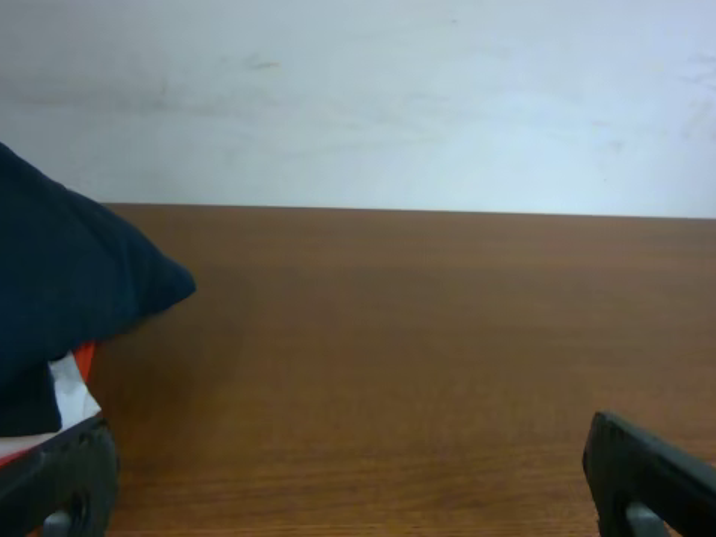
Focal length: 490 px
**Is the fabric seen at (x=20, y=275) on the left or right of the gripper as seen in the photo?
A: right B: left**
B: left

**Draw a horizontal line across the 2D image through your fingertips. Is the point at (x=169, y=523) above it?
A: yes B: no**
B: no

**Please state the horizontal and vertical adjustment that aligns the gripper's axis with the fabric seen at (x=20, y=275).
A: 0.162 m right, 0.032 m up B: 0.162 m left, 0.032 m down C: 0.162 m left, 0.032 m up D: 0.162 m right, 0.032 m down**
B: 0.162 m left, 0.032 m down

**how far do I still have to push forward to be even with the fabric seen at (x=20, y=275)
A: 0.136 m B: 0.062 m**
A: 0.136 m

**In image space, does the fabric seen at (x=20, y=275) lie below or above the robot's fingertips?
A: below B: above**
B: above

